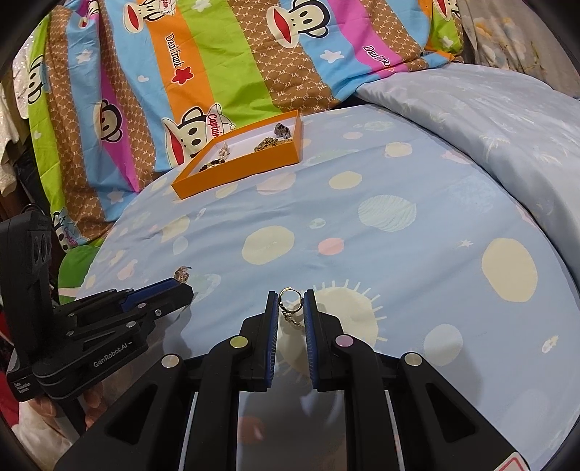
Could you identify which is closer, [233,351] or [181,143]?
[233,351]

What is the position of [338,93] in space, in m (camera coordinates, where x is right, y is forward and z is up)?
(0.111, 0.436, 0.356)

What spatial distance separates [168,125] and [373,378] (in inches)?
27.20

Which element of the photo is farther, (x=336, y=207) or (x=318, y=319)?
(x=336, y=207)

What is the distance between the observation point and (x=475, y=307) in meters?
0.097

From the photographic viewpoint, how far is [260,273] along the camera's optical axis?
0.565 feet

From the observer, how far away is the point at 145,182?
591mm

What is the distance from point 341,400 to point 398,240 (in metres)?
0.113

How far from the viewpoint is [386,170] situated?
21.2cm

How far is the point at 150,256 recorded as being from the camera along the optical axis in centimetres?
25.5

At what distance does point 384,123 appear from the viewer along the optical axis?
30.4 cm

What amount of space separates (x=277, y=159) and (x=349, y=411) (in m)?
0.285

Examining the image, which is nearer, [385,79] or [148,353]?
[148,353]

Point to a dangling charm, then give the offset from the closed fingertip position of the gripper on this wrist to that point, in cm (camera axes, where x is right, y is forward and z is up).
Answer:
(290, 302), offset (-0.2, 0.3, 0.1)

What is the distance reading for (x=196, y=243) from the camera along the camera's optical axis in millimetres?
233

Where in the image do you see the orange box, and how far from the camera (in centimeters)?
(239, 168), 29.5 centimeters

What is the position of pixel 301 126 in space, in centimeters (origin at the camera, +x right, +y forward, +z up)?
(1.9, 39.4, 22.7)

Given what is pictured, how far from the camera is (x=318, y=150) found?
29.2 centimetres

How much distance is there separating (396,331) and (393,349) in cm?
1.1
